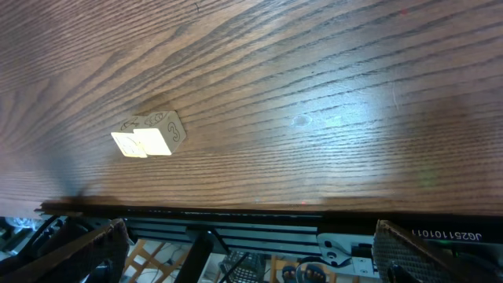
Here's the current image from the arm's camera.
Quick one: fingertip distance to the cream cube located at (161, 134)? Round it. 15 centimetres
